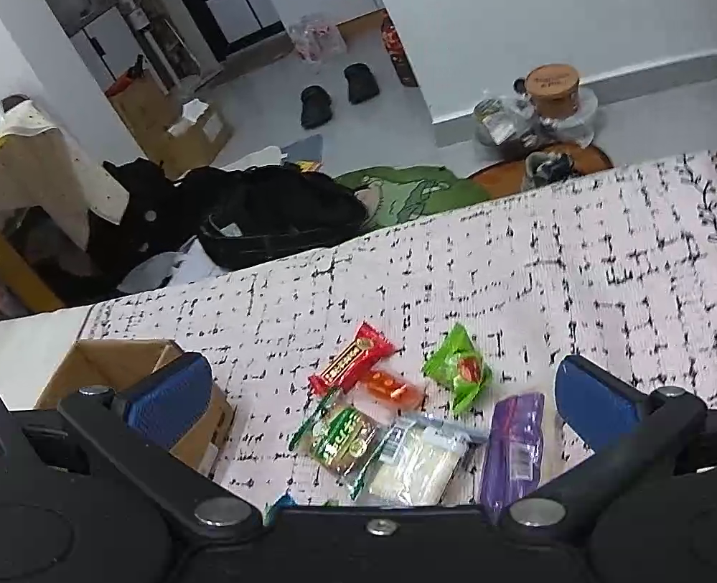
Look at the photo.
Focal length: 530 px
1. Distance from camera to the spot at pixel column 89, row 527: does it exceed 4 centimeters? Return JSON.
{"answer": true}
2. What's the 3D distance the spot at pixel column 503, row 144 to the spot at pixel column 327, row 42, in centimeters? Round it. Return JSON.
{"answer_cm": 139}
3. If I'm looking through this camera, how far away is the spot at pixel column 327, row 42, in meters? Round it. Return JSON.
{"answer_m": 2.30}
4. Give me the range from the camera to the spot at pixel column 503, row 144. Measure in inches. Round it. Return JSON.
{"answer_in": 51}
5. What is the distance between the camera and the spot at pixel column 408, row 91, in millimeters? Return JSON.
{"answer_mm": 1783}
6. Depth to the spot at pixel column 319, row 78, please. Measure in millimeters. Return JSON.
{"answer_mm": 2212}
